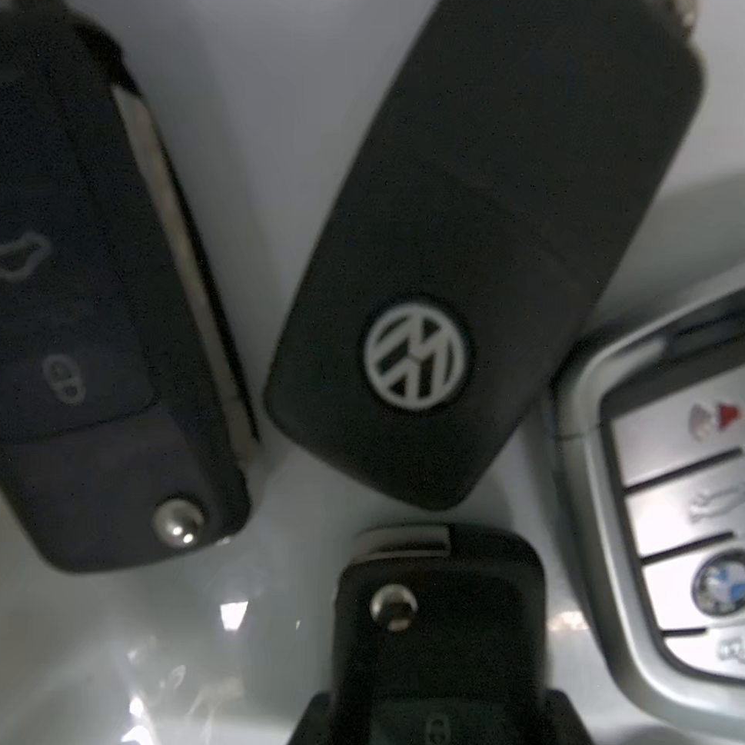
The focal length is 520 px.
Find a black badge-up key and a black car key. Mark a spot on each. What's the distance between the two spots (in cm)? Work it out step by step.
Black badge-up key: at (473, 255), depth ≈ 6.1 cm
Black car key: at (435, 623), depth ≈ 7.5 cm
Difference in the image plane ≈ 4.6 cm
Depth difference = 7.5 - 6.1 = 1.4 cm
Total distance = √(difference in the image plane² + depth difference²) = √(4.6² + 1.4²) = 4.8 cm
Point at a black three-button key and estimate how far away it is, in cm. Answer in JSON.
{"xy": [41, 271], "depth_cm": 6.0}
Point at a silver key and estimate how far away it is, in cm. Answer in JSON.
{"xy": [712, 495], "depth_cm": 7.3}
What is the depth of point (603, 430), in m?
0.070
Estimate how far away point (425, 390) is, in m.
0.065
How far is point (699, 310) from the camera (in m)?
0.064
